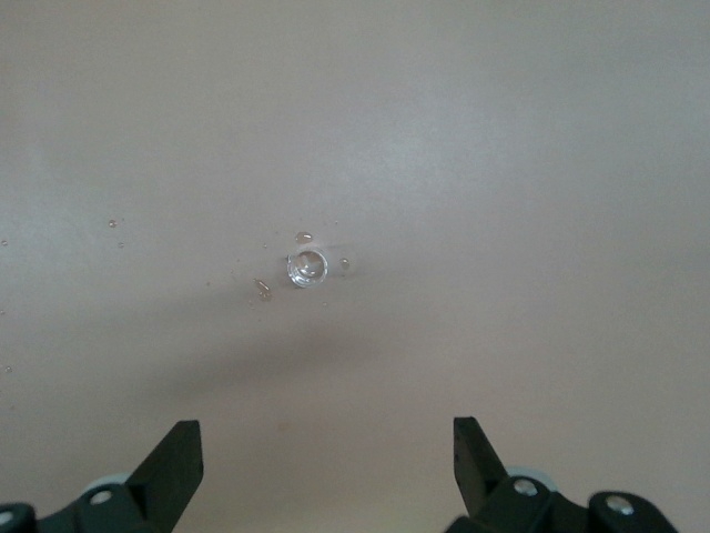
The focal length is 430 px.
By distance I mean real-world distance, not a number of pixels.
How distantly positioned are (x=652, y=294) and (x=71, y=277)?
2.764 ft

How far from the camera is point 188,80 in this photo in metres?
0.57

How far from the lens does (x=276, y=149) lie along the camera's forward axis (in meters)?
0.59

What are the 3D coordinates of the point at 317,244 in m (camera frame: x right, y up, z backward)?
(-0.056, 0.033, -0.606)

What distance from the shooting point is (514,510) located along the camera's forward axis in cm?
9.9

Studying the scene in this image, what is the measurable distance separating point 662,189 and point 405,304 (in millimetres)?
404

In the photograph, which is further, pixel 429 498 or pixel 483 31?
pixel 429 498

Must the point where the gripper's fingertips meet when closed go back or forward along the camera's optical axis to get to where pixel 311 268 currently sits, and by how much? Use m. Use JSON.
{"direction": "forward", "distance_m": 0.446}

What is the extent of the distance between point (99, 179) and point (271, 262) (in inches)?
10.27

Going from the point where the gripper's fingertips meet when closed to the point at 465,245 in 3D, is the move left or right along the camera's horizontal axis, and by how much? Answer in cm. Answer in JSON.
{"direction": "right", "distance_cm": 16.4}

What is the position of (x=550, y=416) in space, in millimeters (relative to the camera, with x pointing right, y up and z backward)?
(295, -227, -651)

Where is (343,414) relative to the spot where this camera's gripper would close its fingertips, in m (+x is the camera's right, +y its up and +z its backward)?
(-0.011, -0.158, -0.476)

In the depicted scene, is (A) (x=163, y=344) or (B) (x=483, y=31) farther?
(A) (x=163, y=344)

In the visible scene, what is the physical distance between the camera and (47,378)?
620 mm

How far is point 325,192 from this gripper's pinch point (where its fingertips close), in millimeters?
464

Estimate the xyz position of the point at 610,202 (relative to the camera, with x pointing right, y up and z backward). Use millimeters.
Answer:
(362, 94, -610)

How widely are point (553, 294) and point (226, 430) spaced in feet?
1.71

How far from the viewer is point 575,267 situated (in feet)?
2.04

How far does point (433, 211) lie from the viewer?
0.60 metres

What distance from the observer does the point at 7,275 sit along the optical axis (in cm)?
60.0

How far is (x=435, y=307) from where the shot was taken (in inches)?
24.51

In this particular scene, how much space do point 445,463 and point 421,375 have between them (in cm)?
14.7

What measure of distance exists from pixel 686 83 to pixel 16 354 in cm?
102.3

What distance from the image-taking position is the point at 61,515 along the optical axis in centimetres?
11.2
